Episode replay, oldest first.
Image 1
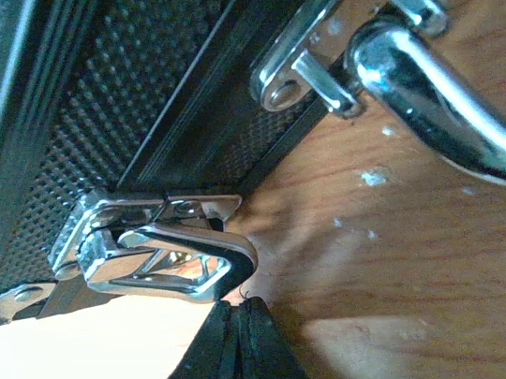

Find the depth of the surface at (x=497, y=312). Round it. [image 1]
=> roughly 6 centimeters
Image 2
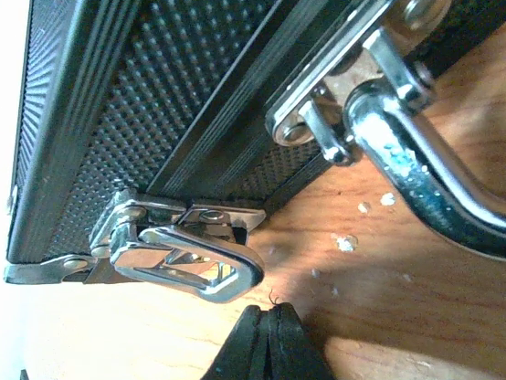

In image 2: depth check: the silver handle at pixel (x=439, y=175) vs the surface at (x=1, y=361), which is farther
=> the surface at (x=1, y=361)
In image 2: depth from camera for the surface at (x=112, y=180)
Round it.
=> roughly 7 centimeters
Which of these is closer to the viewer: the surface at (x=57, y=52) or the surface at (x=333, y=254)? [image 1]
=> the surface at (x=57, y=52)
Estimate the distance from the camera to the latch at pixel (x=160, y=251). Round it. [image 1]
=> roughly 8 centimeters
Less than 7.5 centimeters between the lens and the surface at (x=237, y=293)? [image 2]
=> nope
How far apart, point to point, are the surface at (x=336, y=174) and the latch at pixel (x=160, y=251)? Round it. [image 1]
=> roughly 4 centimeters
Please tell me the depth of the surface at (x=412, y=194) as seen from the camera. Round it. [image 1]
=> roughly 7 centimeters
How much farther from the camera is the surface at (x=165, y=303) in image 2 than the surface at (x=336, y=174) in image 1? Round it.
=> 8 centimeters
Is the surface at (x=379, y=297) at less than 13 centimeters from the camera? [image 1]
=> yep
